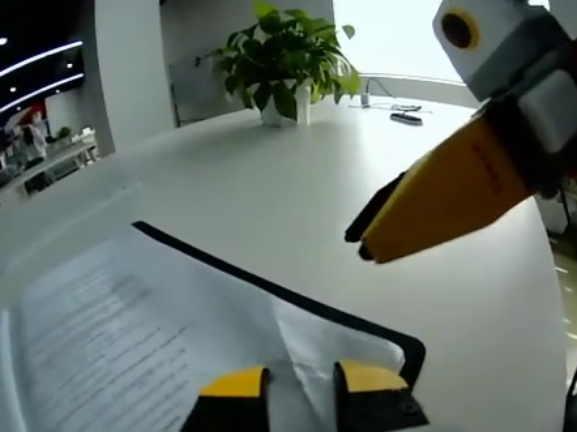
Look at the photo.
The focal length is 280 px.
| camera depth of the surface at 278,75 | 60.6 cm |
| the surface at 186,312 or the surface at 324,105 farther away | the surface at 324,105 |
| distance between the surface at 324,105 and the surface at 324,136 | 64.3 cm |
| the surface at 264,99 depth estimate | 63.8 cm |
| the surface at 210,376 camera range | 11.2 cm |
| viewer distance to the surface at 478,354 | 10.9 cm |
| d(the surface at 278,75, the surface at 210,376) | 64.7 cm |
| the surface at 324,136 z distance from camera | 56.3 cm |
